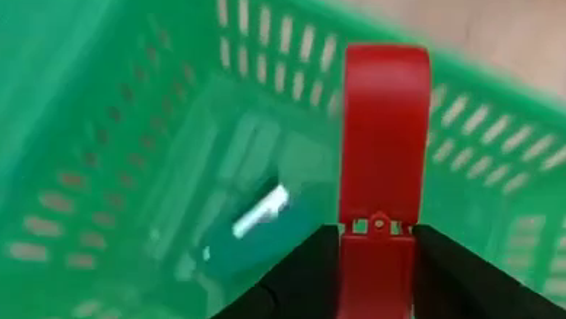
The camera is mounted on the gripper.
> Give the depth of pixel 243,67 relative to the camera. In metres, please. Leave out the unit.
0.172
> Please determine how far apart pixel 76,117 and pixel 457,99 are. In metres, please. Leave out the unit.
0.107
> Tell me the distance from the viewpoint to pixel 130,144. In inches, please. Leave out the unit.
6.1
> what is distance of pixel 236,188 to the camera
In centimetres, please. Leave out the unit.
17.1
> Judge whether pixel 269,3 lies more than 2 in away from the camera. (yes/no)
yes
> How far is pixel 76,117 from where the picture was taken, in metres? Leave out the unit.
0.129
